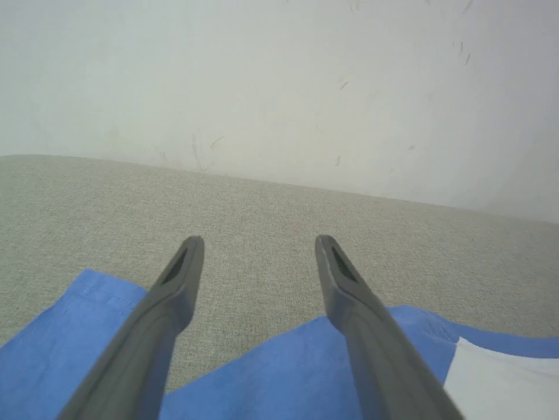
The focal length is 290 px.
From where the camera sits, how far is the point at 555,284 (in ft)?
0.98

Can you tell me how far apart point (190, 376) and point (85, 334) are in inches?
2.68

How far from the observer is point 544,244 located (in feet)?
1.24

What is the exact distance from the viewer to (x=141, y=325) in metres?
0.07

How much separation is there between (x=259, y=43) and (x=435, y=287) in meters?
0.40

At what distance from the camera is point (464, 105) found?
19.17 inches

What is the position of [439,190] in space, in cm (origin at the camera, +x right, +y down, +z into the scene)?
(32.4, -3.9, 58.8)

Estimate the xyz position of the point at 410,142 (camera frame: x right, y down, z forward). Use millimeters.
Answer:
(238, -123, 526)

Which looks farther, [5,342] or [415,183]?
[415,183]

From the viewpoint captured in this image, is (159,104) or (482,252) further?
(159,104)

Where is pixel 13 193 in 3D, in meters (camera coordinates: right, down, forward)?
(-0.285, -0.017, 0.286)

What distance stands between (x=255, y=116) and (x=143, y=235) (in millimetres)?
310

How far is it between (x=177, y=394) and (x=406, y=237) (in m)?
0.27

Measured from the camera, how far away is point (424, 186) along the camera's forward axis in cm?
58.2

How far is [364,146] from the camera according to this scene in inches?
20.83

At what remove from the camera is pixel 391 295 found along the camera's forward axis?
24.1 centimetres

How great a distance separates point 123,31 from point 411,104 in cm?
47.2

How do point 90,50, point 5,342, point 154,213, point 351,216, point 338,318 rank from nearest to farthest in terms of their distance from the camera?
point 338,318
point 5,342
point 154,213
point 351,216
point 90,50

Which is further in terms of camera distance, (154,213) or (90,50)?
(90,50)

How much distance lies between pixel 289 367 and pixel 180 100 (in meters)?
0.45

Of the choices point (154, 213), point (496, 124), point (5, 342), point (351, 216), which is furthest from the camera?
point (496, 124)

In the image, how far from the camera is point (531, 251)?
0.35 meters

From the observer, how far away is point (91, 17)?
1.297ft
